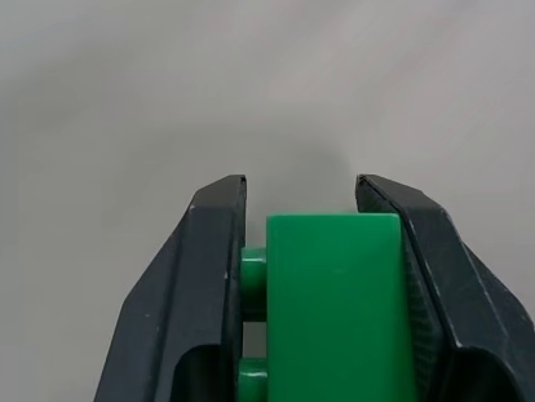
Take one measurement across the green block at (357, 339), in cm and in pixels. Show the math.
True span ≈ 2.0 cm
Endpoints: (267, 342), (412, 338)
Span in the image = sqrt((412 - 267)^2 + (342 - 338)^2) = 145 px
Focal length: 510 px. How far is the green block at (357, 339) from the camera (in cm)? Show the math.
Depth = focal length * true span / span in the image = 510 * 2.0 / 145 = 7.0 cm
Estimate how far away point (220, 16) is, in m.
0.13
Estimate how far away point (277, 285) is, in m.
0.07
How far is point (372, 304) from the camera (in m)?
0.07
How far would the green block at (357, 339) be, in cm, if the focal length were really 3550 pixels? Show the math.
Depth = focal length * true span / span in the image = 3550 * 2.0 / 145 = 49.0 cm
